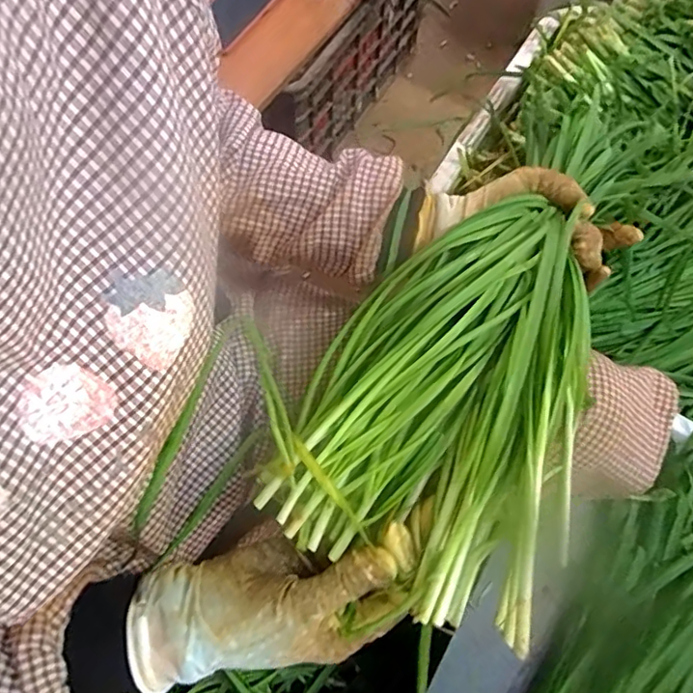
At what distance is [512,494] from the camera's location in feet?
1.057

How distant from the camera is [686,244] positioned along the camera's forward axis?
1.886 ft

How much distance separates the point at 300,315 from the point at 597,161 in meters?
0.280

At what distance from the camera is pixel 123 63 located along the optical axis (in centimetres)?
20.1

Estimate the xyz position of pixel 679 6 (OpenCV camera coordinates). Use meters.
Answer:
(0.375, -0.383, 0.628)

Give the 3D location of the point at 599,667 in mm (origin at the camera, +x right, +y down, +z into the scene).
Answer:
(212, 269, 468)

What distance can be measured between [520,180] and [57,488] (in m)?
0.364

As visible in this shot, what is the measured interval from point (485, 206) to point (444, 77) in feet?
3.020

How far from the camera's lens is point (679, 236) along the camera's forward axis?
1.879 ft

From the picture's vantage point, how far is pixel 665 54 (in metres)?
0.614

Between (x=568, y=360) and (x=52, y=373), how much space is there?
29.7cm

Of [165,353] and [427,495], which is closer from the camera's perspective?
[165,353]

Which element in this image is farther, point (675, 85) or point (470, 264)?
point (675, 85)

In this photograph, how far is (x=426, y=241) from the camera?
16.51 inches

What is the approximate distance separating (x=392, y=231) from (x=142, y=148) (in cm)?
23.6

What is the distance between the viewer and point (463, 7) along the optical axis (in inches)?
49.72

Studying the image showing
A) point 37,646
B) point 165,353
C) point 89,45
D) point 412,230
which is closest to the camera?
point 89,45

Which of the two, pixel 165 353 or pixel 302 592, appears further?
pixel 302 592

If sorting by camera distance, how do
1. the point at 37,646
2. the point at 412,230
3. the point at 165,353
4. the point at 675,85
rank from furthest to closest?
the point at 675,85 → the point at 412,230 → the point at 37,646 → the point at 165,353

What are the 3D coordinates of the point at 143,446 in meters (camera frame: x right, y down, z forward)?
(-0.096, 0.047, 0.264)

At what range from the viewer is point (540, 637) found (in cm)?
49.3

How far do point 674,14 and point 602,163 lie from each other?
0.302 m

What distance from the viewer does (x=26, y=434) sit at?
0.769ft
